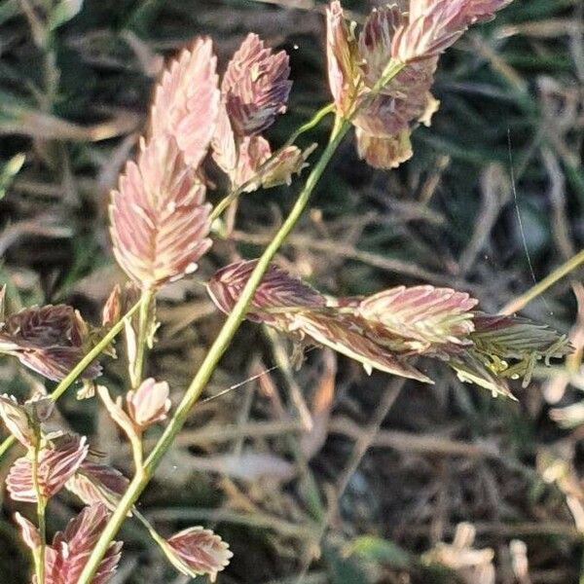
Could you estimate how far the slender stem at pixel (271, 159) is from the camera, in meters?
In this image, the depth of the slender stem at pixel (271, 159) is roughly 0.098 m.
